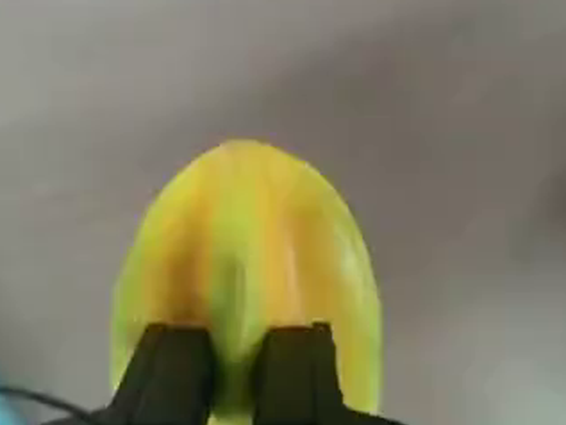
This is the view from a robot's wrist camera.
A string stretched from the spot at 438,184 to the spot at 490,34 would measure 11.1 centimetres.
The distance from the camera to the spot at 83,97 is 45.3 centimetres.
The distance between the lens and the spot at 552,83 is 46.0 centimetres.
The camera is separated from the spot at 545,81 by 45.9 centimetres.
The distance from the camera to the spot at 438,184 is 49.3 centimetres.
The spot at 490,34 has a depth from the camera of 44.3 centimetres.
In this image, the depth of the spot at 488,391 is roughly 58.5 centimetres.
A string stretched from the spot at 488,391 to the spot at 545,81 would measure 26.7 centimetres.
